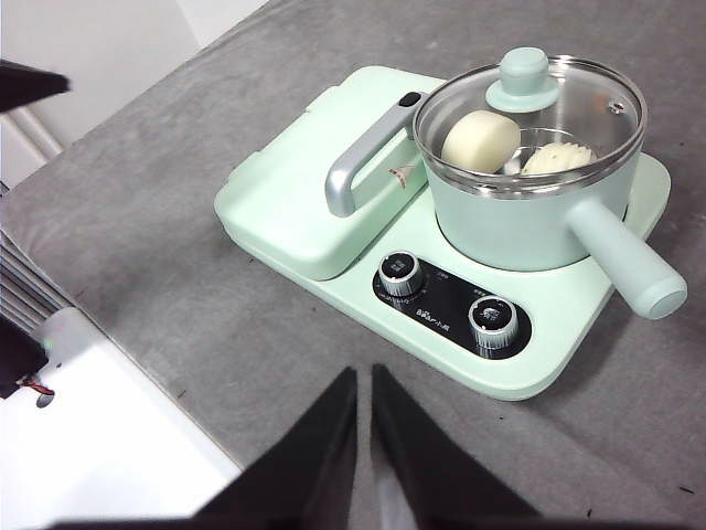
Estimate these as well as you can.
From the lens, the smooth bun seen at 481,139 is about 39.4 centimetres away.
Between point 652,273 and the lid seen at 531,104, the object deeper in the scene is the lid seen at 531,104.
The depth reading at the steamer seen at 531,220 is 33.7 centimetres.
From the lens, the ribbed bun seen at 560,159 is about 35.9 centimetres away.
